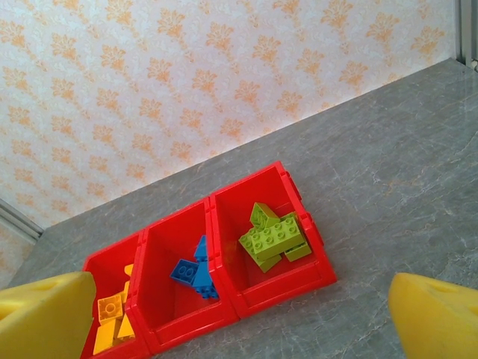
For alignment with the green brick at pixel 263,217, would you move the gripper left or right?
Right.
Say whether the arm needs to shift left or right to align with the green lego at pixel 266,265.
Right.
find the forward offset of the green brick at pixel 263,217 from the fingertips along the approach axis
29.2cm.
Distance from the jaw tips to the green lego at pixel 266,265 along the approach axis?
22.8cm.
